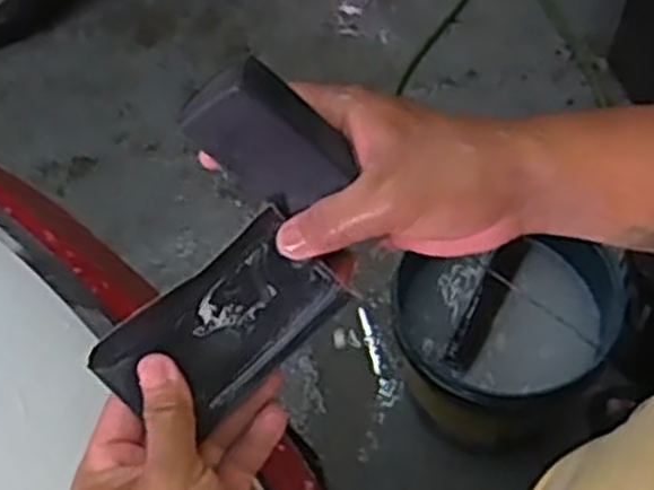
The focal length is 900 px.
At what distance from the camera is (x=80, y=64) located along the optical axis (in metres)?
1.968

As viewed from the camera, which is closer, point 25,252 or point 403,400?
point 25,252

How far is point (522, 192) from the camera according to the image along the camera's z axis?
1.346 ft

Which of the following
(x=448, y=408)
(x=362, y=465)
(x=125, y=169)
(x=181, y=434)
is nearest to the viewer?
(x=181, y=434)

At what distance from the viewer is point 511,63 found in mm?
1833

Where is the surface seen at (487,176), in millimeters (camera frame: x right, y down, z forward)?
(72, -31, 405)

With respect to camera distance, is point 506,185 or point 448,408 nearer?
point 506,185

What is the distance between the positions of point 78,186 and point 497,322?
875 millimetres

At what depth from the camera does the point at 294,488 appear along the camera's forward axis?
2.984 feet

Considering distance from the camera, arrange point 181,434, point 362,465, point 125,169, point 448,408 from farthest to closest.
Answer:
1. point 125,169
2. point 362,465
3. point 448,408
4. point 181,434

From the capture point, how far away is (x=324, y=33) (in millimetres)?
1898

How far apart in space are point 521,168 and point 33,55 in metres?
1.792

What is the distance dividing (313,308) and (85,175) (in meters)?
1.374

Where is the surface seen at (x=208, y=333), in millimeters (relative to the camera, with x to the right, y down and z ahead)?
(-57, 43, 431)

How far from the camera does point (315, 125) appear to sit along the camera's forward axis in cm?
41.7

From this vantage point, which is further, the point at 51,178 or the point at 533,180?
the point at 51,178

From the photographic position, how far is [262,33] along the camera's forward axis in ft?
6.236

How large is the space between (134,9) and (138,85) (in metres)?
0.199

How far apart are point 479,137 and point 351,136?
6.0 centimetres

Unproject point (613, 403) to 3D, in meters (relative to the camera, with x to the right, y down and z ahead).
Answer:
(0.452, 0.250, 1.425)

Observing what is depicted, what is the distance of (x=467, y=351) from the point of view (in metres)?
1.258

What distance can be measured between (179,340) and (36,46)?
1.739m

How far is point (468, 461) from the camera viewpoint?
1.441 m
